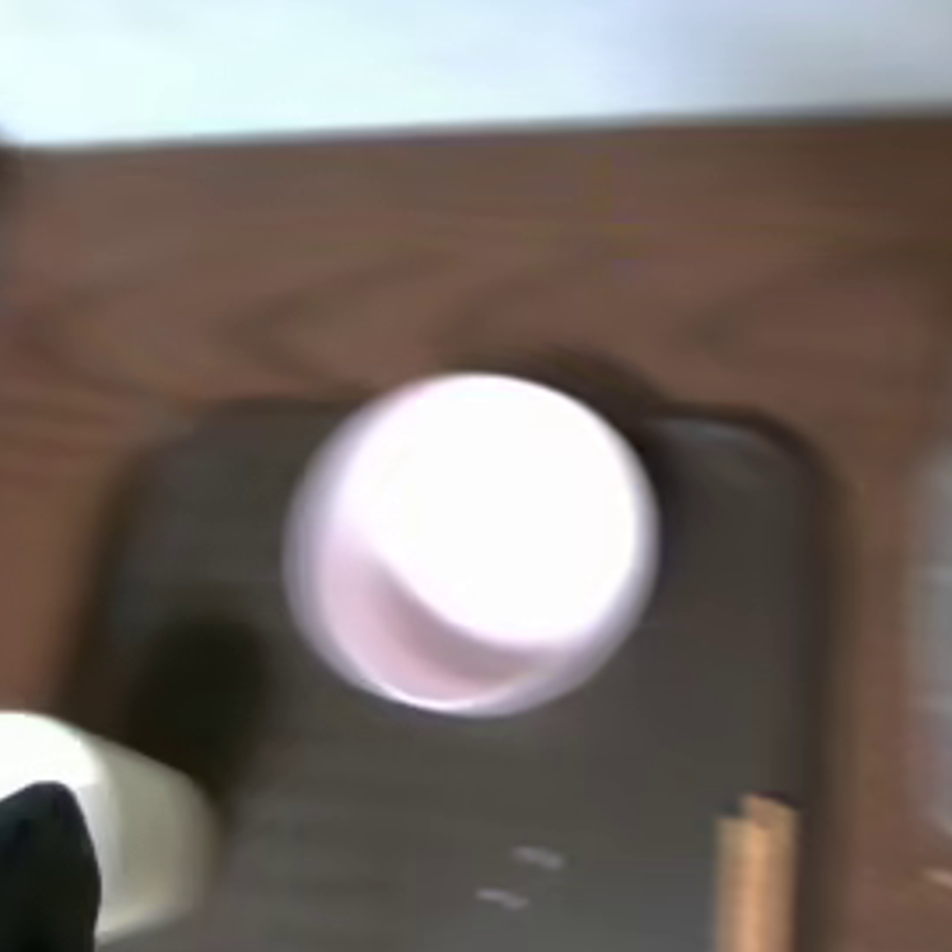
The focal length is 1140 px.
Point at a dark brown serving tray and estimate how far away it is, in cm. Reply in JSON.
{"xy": [456, 908], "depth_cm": 39.8}
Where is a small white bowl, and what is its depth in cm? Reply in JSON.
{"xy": [474, 509], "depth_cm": 43.5}
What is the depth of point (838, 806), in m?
0.388
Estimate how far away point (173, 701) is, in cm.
44.3
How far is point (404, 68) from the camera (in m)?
0.484
